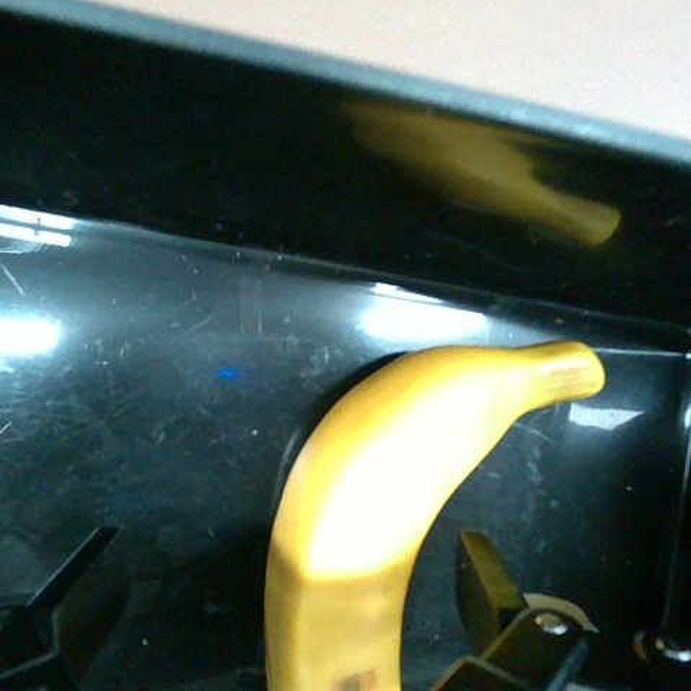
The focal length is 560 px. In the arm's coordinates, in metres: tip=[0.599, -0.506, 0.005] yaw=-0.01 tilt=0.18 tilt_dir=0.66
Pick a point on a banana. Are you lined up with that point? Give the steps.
Banana: at (395, 446)
Spot straight below the gripper: (292, 562)
Offset right in the picture ≈ 0.025 m
Offset up in the picture ≈ 0.036 m
Picture right, in the arm's axes = (cos(yaw), sin(yaw)) = (cos(-0.01), sin(-0.01)) = (1.000, -0.010)
Picture up, in the arm's axes = (-sin(yaw), cos(yaw)) = (0.010, 1.000)
Move = offset right × picture right + offset up × picture up = 0.025 × (1.000, -0.010) + 0.036 × (0.010, 1.000) = (0.025, 0.036) m
Goal = tip + move = (0.599, -0.506) + (0.025, 0.036) = (0.624, -0.470) m
Length of the move = √(0.025² + 0.036²) = 0.044 m
Lined up (within 0.02 m)? 0.044 ≥ 0.02, so no
